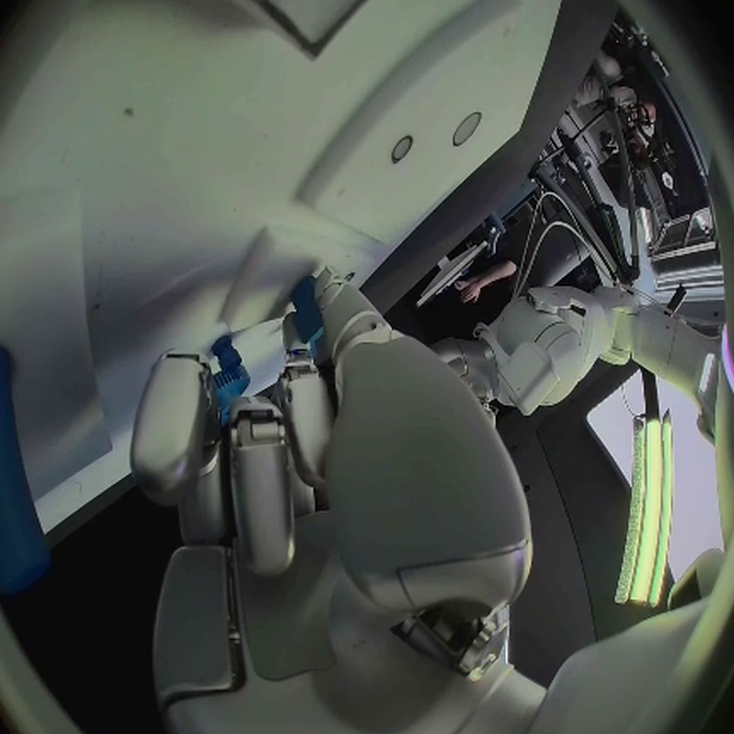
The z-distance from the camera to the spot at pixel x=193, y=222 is 2.0 inches.
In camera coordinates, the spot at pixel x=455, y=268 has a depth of 55.3 inches.
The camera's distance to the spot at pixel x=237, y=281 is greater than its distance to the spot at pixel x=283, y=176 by 0.9 inches.
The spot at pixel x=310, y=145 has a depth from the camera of 2.4 inches.
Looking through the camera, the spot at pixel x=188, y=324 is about 3.2 inches away.
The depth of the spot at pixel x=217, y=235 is 2.4 inches.
